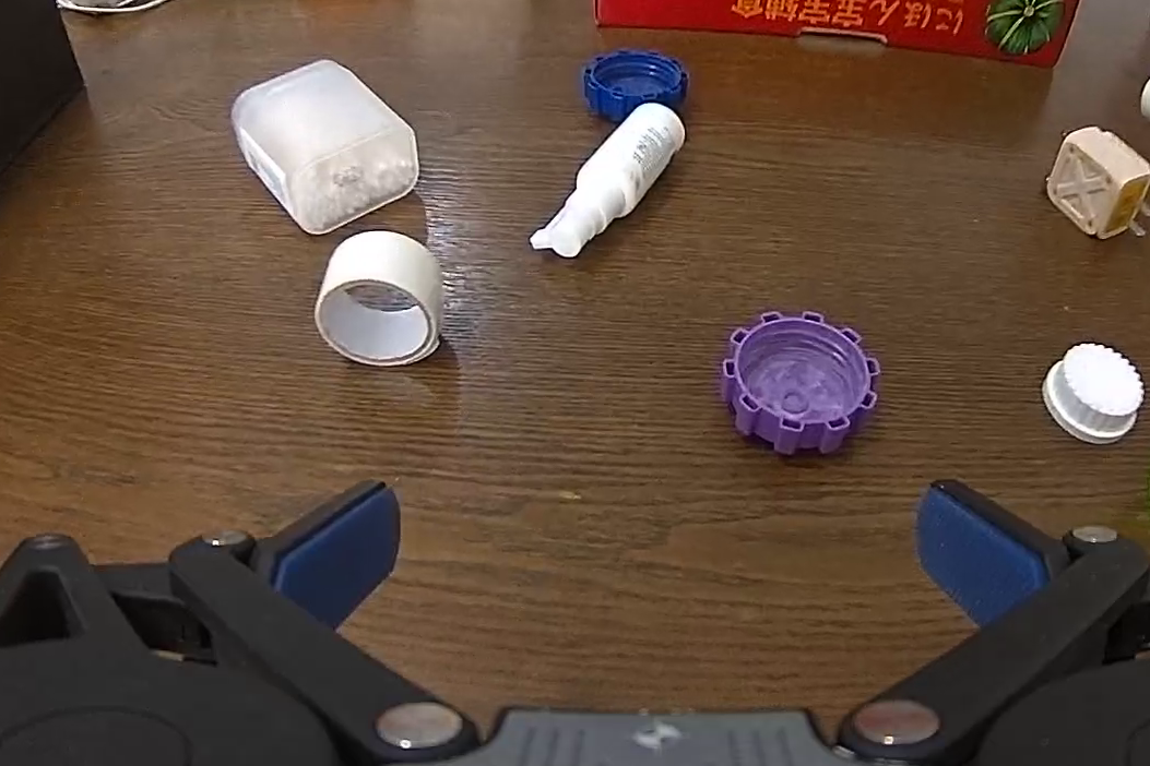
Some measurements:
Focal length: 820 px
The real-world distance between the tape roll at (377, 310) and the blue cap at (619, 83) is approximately 20.6 centimeters.
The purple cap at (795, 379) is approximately 5.3 centimeters in width.
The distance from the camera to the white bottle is 34.8 centimeters.
